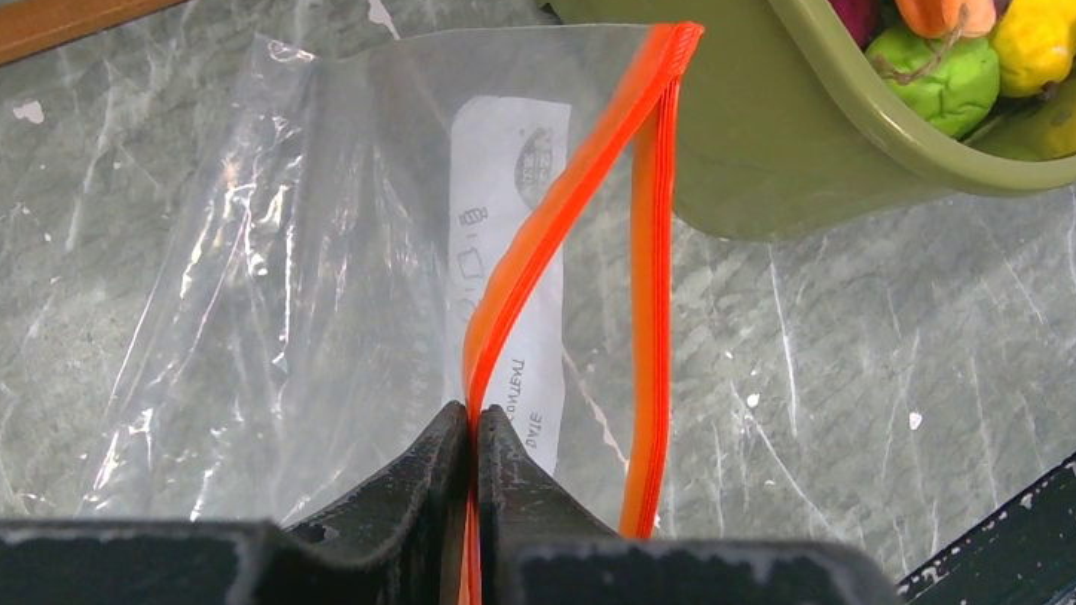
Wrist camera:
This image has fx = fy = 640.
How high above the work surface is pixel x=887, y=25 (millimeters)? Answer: about 68 mm
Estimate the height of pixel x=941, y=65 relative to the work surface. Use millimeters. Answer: about 89 mm
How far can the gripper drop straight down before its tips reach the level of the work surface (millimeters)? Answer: about 179 mm
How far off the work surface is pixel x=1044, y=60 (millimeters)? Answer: about 97 mm
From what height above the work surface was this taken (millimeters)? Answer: about 328 mm
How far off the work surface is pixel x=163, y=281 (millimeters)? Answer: about 0 mm
